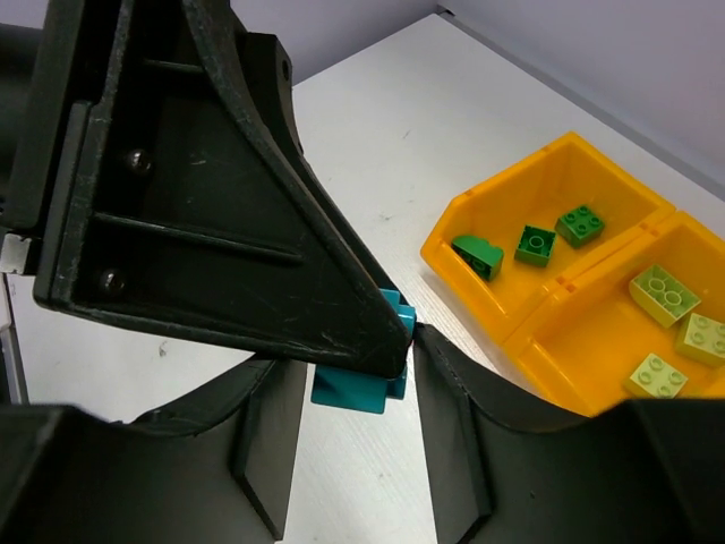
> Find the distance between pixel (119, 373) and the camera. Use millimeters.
445
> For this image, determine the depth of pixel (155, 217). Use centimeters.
10.9
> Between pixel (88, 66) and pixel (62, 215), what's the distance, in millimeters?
37
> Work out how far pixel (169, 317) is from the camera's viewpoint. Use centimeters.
10.7
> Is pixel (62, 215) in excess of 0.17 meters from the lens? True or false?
false
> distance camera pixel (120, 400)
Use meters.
0.429
